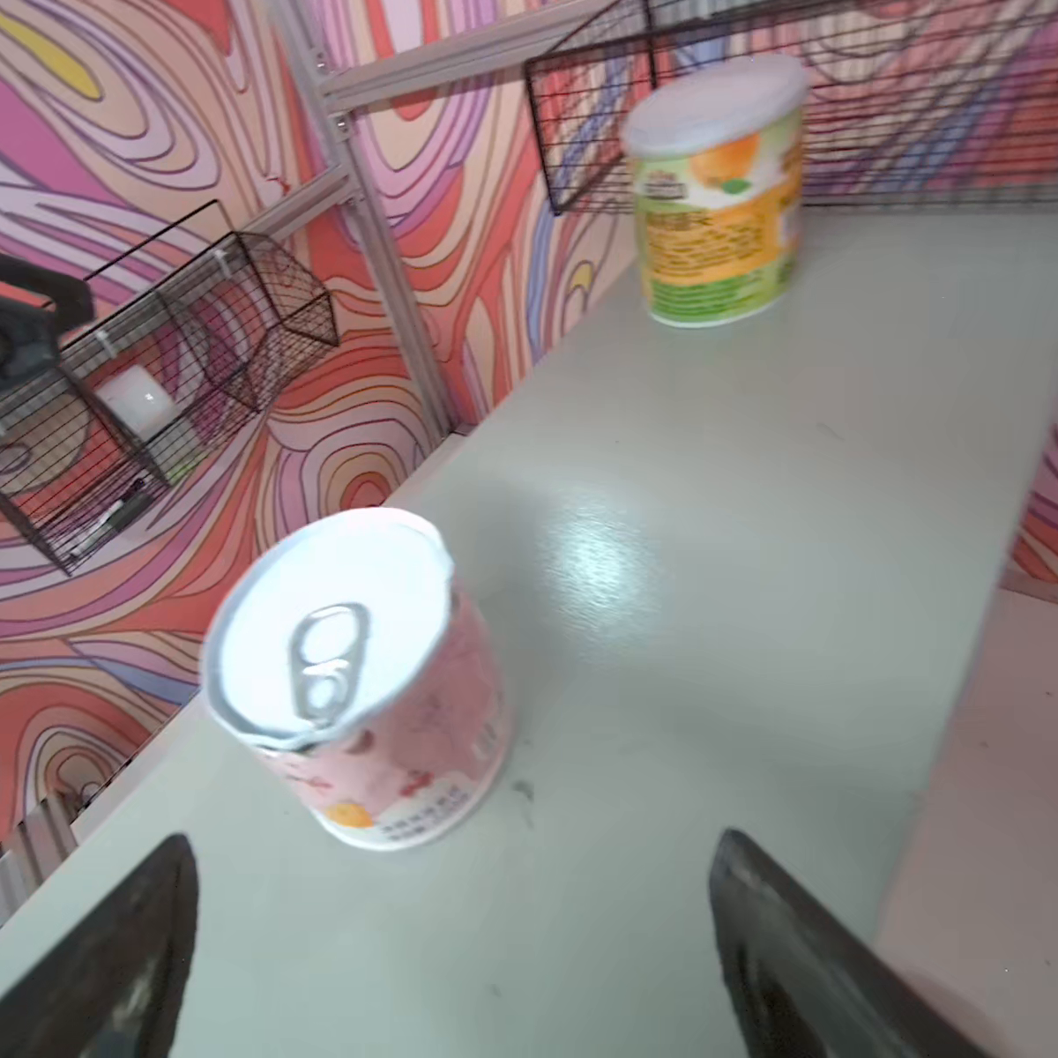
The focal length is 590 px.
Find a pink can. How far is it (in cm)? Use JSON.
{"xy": [365, 676], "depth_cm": 14.5}
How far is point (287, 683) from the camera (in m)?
0.151
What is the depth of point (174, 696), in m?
0.816
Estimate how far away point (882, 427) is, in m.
0.220
